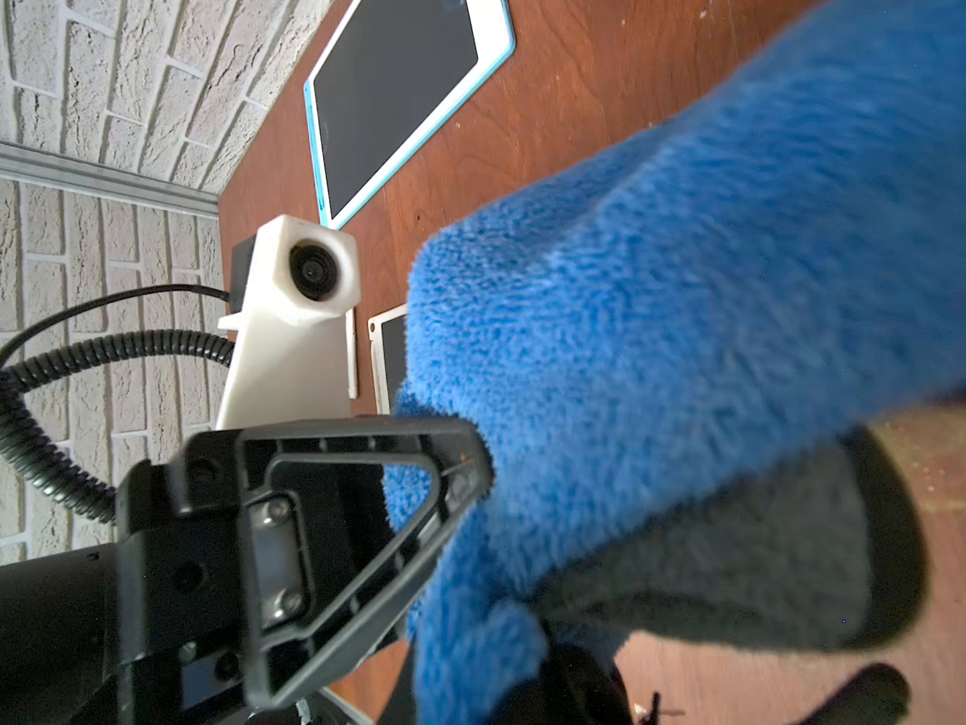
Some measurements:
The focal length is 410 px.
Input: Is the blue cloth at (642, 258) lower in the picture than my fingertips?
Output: No.
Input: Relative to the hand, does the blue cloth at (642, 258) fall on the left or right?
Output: Right.
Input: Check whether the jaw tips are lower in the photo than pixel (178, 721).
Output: No.
